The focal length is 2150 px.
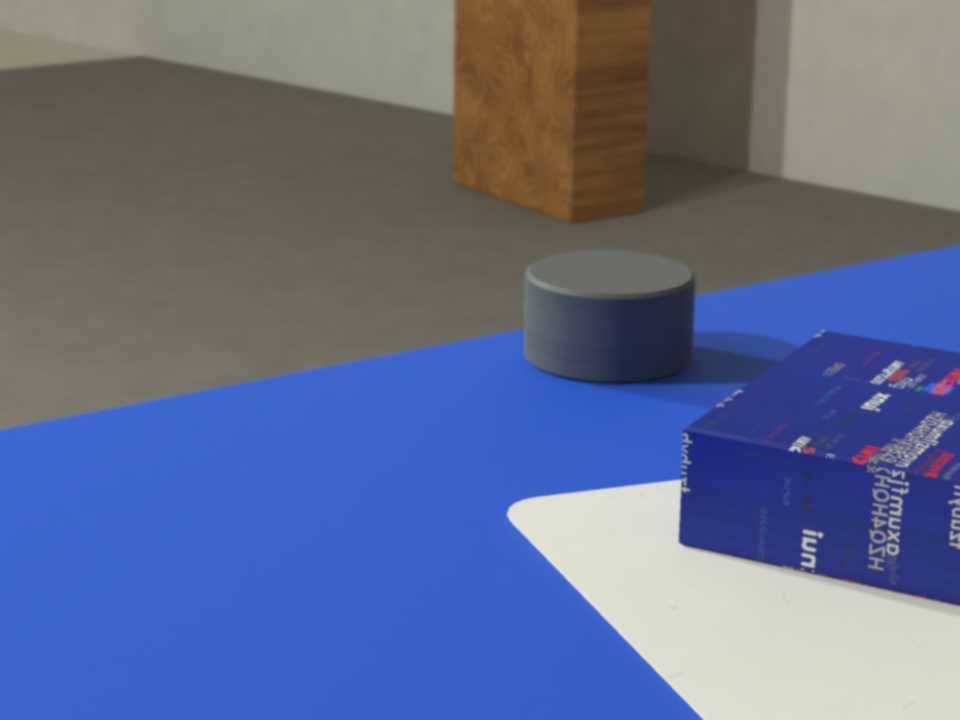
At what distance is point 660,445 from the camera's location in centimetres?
52.5

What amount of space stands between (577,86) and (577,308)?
306.5 centimetres

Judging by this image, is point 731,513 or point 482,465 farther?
point 482,465

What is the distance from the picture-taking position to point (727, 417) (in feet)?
1.51

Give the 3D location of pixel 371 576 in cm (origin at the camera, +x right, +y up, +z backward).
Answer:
(-2.3, -4.5, -44.7)

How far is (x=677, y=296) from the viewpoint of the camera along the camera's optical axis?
22.38 inches

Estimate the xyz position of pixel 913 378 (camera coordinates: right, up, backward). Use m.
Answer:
(0.098, -0.004, -0.488)

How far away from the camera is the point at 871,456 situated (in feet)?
1.44

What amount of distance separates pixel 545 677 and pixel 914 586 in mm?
85

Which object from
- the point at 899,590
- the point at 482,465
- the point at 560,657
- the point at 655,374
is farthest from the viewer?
the point at 655,374

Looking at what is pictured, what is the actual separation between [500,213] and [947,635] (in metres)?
3.33

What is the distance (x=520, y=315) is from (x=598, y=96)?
0.62 meters

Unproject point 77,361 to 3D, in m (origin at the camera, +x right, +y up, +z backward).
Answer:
(-0.545, -0.002, -2.916)

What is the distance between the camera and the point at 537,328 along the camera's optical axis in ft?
1.89

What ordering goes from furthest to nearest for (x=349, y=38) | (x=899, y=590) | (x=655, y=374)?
(x=349, y=38) → (x=655, y=374) → (x=899, y=590)

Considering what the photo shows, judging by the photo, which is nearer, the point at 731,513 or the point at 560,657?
the point at 560,657

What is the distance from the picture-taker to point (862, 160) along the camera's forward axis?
390.1 cm

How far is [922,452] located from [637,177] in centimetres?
330.0

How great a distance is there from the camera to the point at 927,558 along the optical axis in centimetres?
43.5

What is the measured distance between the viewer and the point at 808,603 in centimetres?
43.6

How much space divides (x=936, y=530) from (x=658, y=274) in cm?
16.4

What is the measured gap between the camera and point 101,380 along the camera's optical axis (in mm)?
2841
